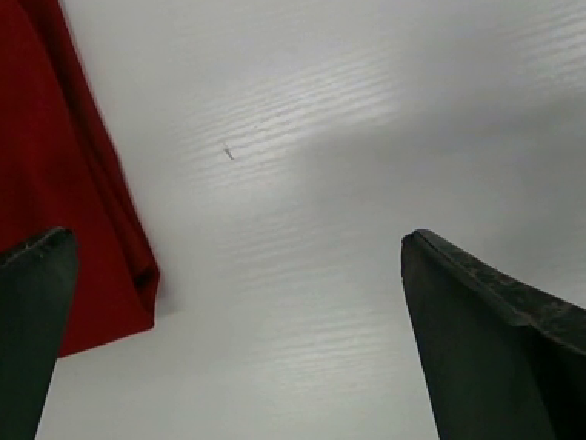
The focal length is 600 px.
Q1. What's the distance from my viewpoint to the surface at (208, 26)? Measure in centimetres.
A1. 29.2 centimetres.

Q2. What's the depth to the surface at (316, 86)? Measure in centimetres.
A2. 28.8 centimetres.

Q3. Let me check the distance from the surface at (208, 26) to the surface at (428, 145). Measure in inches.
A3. 4.8 inches.

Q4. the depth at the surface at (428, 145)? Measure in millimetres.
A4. 284 millimetres.

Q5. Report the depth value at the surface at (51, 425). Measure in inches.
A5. 14.0 inches.

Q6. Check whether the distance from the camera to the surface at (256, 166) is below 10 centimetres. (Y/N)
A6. N.

